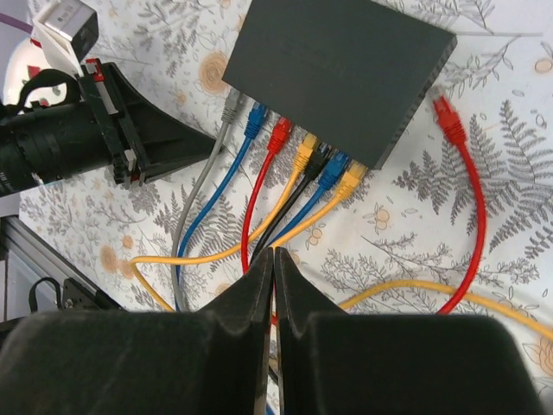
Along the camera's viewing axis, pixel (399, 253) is 0.27 meters out.
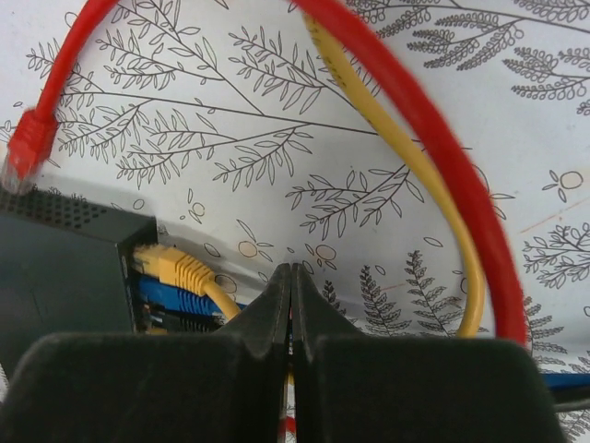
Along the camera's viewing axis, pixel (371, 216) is 0.13 meters out.
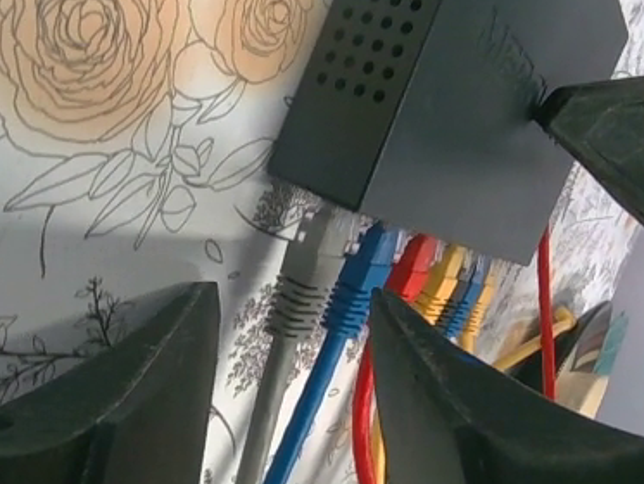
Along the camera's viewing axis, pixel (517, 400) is 0.09 meters out.
